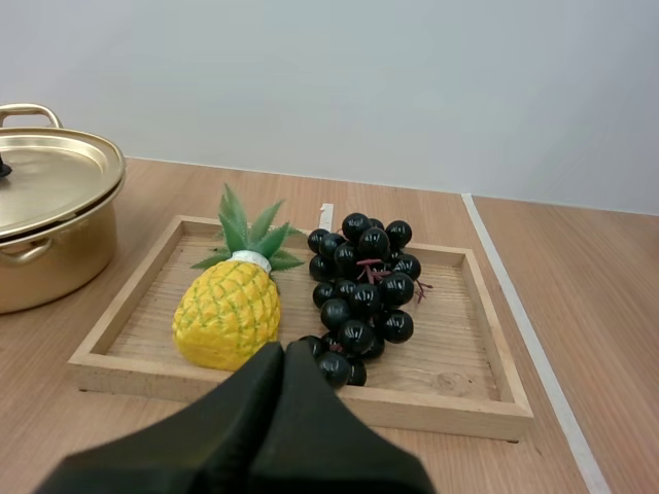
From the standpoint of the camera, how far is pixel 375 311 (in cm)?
24.5

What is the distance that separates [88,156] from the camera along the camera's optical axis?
325 millimetres

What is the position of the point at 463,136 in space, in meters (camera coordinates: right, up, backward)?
(0.145, 0.126, -0.442)

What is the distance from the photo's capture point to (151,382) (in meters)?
0.226

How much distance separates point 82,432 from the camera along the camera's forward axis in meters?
0.214

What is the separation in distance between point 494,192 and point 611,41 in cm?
17.9

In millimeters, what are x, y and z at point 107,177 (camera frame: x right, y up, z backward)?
(-164, 53, -289)

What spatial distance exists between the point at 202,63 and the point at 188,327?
0.315m

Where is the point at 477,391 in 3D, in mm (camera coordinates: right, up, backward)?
(90, -88, -249)

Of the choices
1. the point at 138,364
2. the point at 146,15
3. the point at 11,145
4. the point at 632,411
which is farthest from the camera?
the point at 146,15

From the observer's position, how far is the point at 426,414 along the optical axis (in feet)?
0.736

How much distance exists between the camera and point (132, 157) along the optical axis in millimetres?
481

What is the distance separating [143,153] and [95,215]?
0.767 ft

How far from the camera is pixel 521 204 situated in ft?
1.558

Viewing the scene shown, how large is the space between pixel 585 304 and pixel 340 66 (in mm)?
319

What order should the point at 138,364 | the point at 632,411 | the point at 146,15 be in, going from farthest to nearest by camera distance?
the point at 146,15
the point at 632,411
the point at 138,364

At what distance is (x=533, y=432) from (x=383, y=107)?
33.1cm

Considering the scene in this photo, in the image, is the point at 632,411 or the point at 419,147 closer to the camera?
the point at 632,411

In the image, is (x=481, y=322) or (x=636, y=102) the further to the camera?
(x=636, y=102)

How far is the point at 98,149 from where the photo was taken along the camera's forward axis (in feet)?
1.058

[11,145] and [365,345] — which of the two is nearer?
[365,345]

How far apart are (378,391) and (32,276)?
23.1 cm

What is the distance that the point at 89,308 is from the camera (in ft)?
0.937
